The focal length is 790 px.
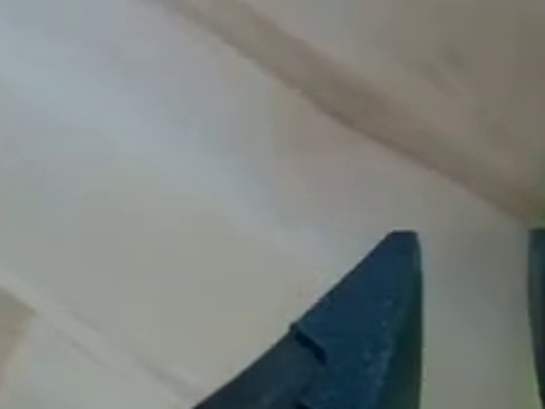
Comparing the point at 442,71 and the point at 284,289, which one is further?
the point at 284,289

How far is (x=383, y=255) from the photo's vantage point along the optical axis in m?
0.096

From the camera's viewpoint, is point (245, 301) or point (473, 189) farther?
point (245, 301)

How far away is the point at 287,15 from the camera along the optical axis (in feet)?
0.561

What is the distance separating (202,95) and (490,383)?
94mm

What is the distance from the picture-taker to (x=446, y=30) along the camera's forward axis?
0.162 m

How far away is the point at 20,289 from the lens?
21.0cm

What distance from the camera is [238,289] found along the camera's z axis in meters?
0.193

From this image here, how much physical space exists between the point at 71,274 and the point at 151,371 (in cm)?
3.1

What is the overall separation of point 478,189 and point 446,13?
0.039m

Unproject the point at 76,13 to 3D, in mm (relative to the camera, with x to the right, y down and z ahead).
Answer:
(-44, -44, 185)

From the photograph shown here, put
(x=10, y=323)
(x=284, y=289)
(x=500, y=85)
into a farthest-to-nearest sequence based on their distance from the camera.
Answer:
(x=10, y=323) → (x=284, y=289) → (x=500, y=85)

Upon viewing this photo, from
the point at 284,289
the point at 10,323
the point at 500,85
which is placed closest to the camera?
the point at 500,85

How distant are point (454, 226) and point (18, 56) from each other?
0.356ft

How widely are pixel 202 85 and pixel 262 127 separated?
1.7 centimetres

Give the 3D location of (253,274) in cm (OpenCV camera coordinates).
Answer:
(-0.4, 1.6, 19.1)

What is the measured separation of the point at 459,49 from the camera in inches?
6.38

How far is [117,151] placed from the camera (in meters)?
0.192

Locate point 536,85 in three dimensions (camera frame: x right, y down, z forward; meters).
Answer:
(0.056, -0.025, 0.159)

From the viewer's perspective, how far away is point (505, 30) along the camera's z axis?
158mm

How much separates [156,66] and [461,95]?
0.070 meters

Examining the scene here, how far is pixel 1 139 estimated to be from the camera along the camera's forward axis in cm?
20.0
